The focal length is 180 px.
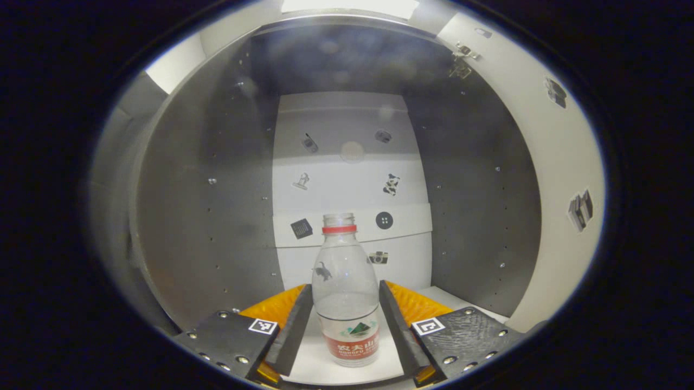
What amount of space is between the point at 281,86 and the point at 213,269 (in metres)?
0.494

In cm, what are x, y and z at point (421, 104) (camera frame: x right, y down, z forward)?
(19.4, -27.0, 35.5)

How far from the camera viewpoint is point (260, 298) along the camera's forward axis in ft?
0.671

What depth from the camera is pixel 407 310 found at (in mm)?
89

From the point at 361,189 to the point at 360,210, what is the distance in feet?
0.172

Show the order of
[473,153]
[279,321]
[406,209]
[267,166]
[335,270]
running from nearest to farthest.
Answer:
1. [279,321]
2. [335,270]
3. [473,153]
4. [267,166]
5. [406,209]

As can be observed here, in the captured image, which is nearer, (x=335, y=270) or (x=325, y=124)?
(x=335, y=270)

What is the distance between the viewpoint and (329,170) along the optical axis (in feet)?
1.270

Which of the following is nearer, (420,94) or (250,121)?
(250,121)

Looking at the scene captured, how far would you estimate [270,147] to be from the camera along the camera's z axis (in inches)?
14.25

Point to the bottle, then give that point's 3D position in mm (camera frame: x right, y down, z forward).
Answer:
[345, 295], at (0, 87, 115)

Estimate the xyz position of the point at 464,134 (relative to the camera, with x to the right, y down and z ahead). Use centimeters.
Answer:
(21.5, -12.8, 24.2)

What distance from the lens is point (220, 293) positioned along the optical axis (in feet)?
0.379

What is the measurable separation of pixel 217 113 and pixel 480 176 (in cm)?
38.7

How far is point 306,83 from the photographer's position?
1.212 ft

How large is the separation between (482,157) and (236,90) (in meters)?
0.394

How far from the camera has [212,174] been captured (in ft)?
0.470

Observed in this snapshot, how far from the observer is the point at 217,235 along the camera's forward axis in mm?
144
